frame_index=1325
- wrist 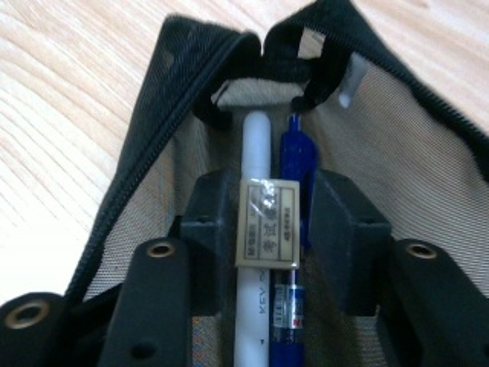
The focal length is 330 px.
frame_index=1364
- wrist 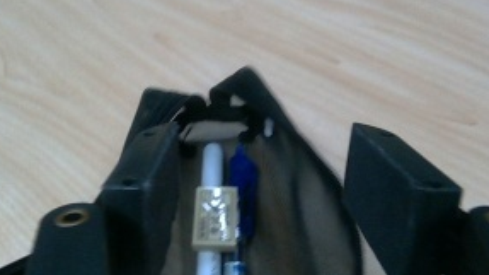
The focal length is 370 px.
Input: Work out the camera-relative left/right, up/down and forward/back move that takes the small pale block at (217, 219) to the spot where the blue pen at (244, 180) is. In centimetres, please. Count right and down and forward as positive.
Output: +1.6, -1.9, +2.0
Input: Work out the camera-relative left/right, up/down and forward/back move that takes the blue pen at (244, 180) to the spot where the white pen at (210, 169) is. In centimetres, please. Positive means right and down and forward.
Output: -2.0, -0.6, +0.4
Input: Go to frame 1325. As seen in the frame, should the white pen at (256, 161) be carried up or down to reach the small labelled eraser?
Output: down
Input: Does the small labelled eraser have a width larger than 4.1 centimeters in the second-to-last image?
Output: No
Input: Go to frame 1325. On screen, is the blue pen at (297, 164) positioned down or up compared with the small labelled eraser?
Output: up
